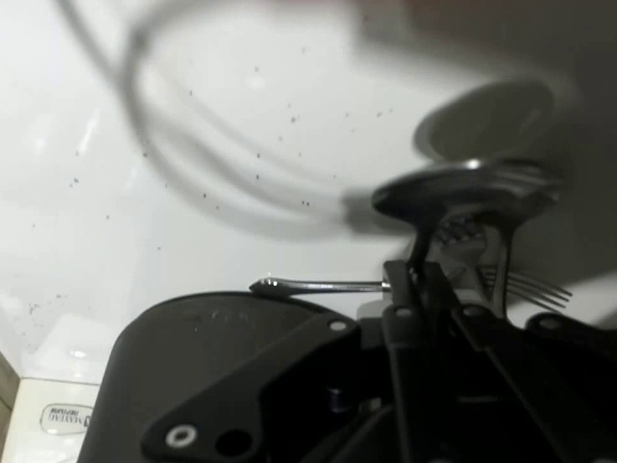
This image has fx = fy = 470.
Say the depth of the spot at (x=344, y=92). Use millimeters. ~176mm
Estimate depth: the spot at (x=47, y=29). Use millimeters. ~168mm
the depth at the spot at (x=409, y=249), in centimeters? ~24.9cm
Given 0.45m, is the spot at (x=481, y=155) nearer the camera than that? yes
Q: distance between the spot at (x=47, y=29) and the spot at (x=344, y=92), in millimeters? ~106mm
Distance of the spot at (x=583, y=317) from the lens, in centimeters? ~30.1cm
